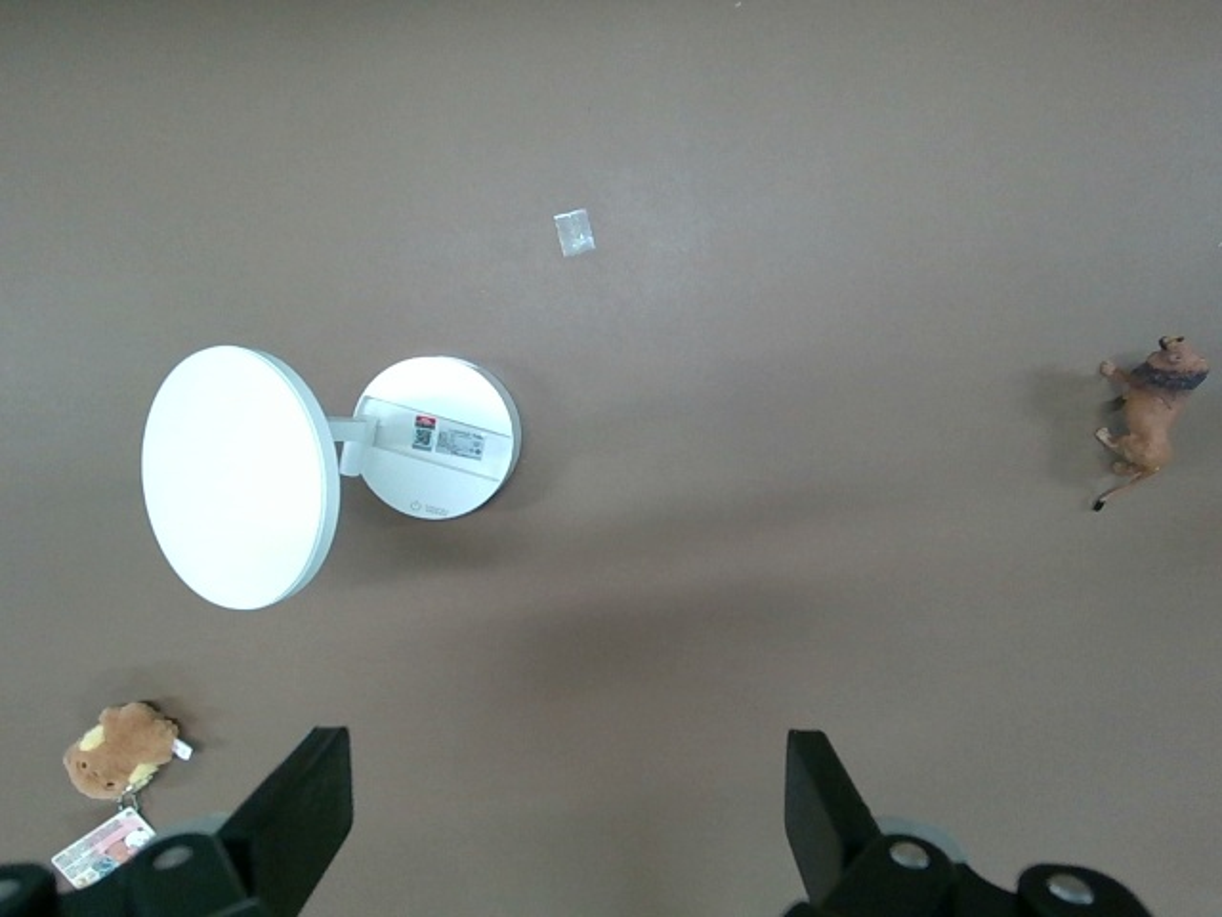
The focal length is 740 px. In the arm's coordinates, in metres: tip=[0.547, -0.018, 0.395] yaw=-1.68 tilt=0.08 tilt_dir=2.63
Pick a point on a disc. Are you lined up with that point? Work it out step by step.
Disc: pixel (436, 436)
Where the gripper would land: (620, 461)
Gap right in the picture ≈ -0.131 m
Gap up in the picture ≈ 0.025 m
Picture right, in the arm's axes = (cos(yaw), sin(yaw)) = (cos(-1.68), sin(-1.68)) = (-0.109, -0.994)
Picture up, in the arm's axes = (-sin(yaw), cos(yaw)) = (0.994, -0.109)
Move = gap right * picture right + gap up * picture up = -0.131 * (-0.109, -0.994) + 0.025 * (0.994, -0.109) = (0.039, 0.127) m
Target = tip + move = (0.547, -0.018) + (0.039, 0.127) = (0.586, 0.109) m
Length of the move = sqrt(0.039^2 + 0.127^2) = 0.133 m
Lined up (within 0.02 m)? 0.133 >= 0.02, so no
